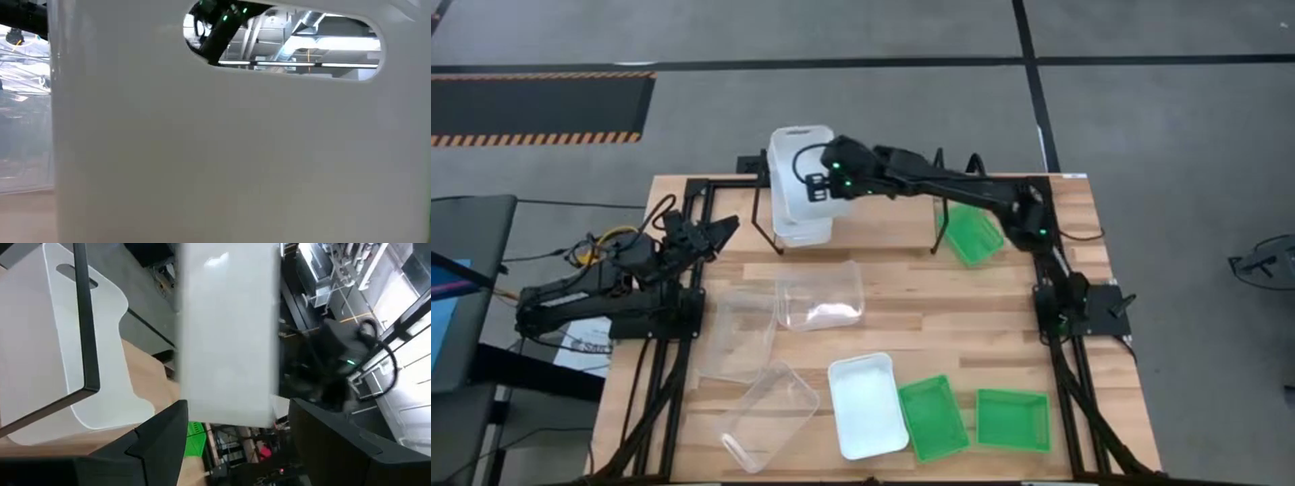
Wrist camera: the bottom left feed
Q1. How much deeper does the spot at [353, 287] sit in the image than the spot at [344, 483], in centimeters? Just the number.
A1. 410.1

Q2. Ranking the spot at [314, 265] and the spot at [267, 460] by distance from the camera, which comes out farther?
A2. spot at [314, 265]

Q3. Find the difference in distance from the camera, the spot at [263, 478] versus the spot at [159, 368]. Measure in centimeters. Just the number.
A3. 9.6

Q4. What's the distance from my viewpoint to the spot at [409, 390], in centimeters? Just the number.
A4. 353.6

